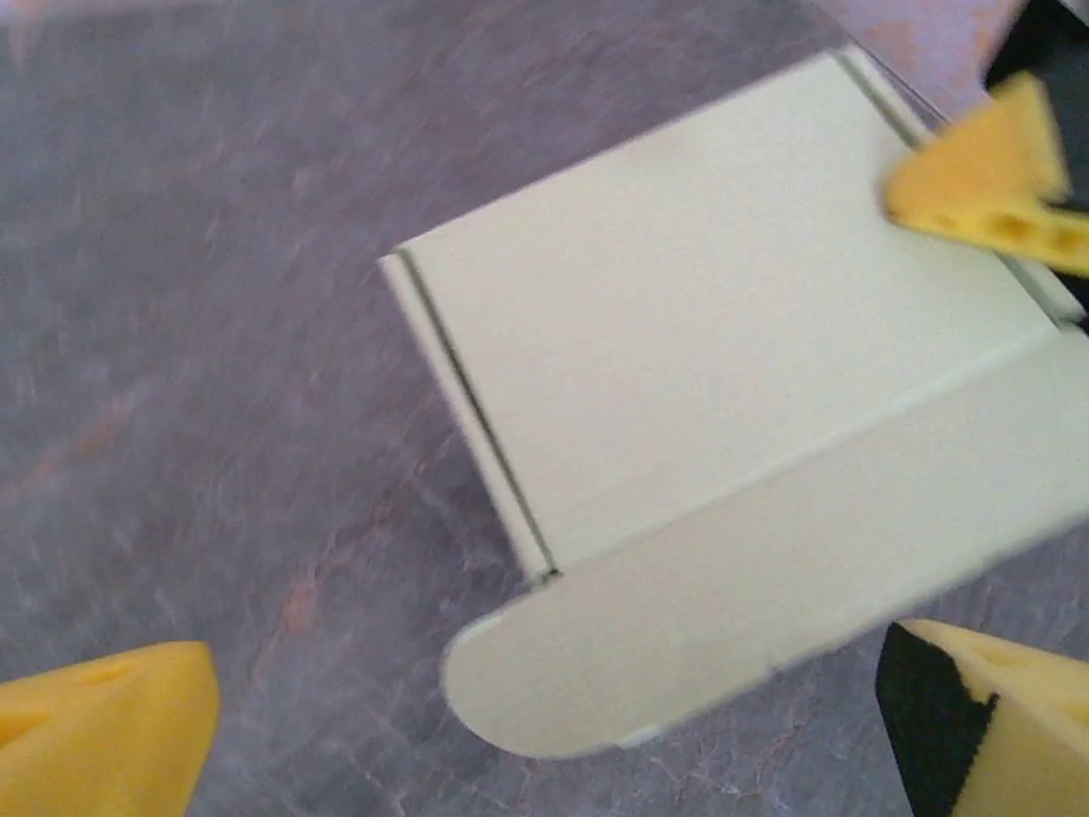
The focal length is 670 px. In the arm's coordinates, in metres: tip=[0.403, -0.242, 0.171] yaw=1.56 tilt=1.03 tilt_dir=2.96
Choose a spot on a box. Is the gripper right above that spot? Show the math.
Box: pixel (715, 325)
Going straight down, the gripper lands at: (473, 717)
Error right in the picture ≈ 0.054 m
Error up in the picture ≈ 0.091 m
Picture right, in the arm's axes = (cos(yaw), sin(yaw)) = (cos(1.56), sin(1.56)) = (0.011, 1.000)
Picture up, in the arm's axes = (-sin(yaw), cos(yaw)) = (-1.000, 0.011)
Move = error right × picture right + error up × picture up = 0.054 × (0.011, 1.000) + 0.091 × (-1.000, 0.011) = (-0.090, 0.055) m
New position = tip + move = (0.403, -0.242) + (-0.090, 0.055) = (0.313, -0.187) m
Length of the move = √((-0.090)² + 0.055²) = 0.105 m
Lined up (within 0.02 m)? 0.105 ≥ 0.02, so no
